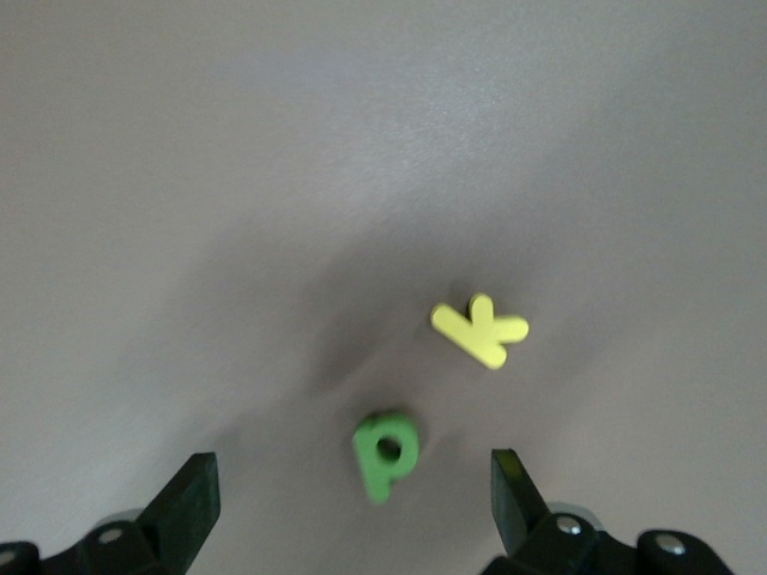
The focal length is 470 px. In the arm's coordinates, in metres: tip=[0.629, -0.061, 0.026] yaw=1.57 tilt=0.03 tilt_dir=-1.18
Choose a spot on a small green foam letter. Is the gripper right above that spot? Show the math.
Small green foam letter: at (385, 440)
Where the gripper would land: (359, 433)
Error right in the picture ≈ 0.010 m
Error up in the picture ≈ -0.006 m
Picture right, in the arm's axes = (cos(yaw), sin(yaw)) = (cos(1.57), sin(1.57)) = (0.001, 1.000)
Picture up, in the arm's axes = (-sin(yaw), cos(yaw)) = (-1.000, 0.001)
Move = error right × picture right + error up × picture up = 0.010 × (0.001, 1.000) + (-0.006) × (-1.000, 0.001) = (0.006, 0.010) m
Goal = tip + move = (0.629, -0.061) + (0.006, 0.010) = (0.635, -0.051) m
Distance to move = √(0.006² + 0.010²) = 0.012 m
Lined up (within 0.02 m)? 0.012 < 0.02, so yes
